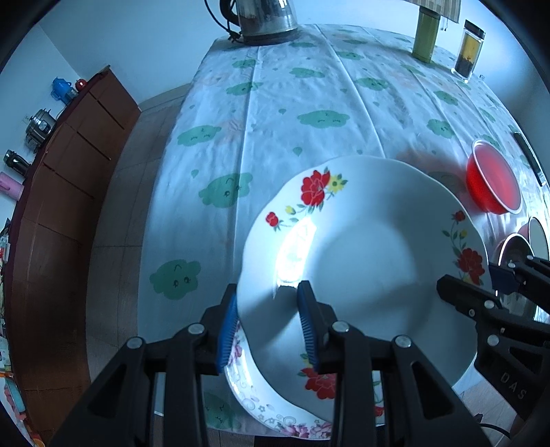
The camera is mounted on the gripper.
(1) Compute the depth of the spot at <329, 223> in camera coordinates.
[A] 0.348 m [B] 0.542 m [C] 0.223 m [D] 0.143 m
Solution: D
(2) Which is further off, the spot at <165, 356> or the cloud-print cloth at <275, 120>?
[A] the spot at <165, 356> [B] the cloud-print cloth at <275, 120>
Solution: B
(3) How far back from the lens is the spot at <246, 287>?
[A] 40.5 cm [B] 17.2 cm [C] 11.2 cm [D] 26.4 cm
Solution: C
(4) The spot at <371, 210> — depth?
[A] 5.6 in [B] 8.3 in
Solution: A
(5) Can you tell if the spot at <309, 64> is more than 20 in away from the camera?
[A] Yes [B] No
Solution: B
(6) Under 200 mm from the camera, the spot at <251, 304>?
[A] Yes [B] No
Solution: A
